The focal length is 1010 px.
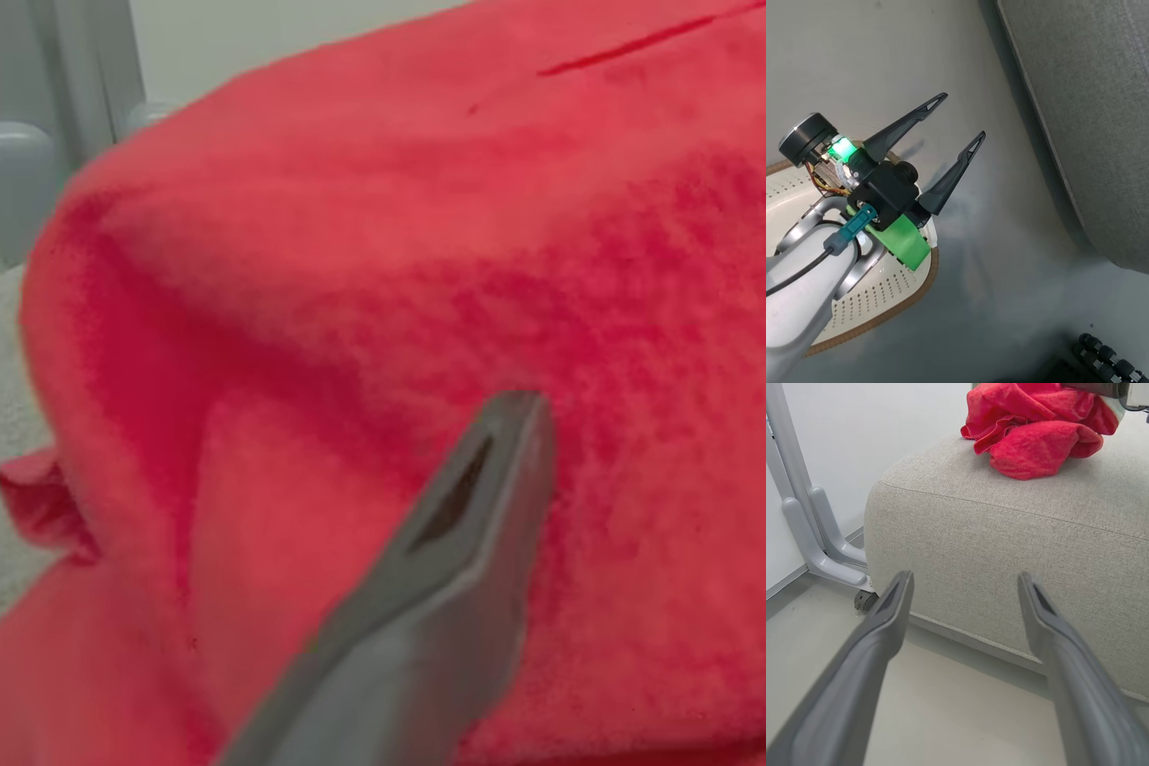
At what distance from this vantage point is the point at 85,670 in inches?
5.89

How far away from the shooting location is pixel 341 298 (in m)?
0.116

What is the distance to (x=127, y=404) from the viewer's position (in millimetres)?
134

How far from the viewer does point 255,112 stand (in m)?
0.158

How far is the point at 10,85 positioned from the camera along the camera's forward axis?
0.551 meters

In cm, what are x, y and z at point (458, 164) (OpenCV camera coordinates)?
(0.9, -2.8, 13.0)

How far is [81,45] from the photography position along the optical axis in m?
0.545

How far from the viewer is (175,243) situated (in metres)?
0.131

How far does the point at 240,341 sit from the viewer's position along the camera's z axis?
0.126 m

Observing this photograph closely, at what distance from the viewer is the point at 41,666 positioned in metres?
0.159

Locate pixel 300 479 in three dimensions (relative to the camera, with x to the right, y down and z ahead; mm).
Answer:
(-8, 10, 117)
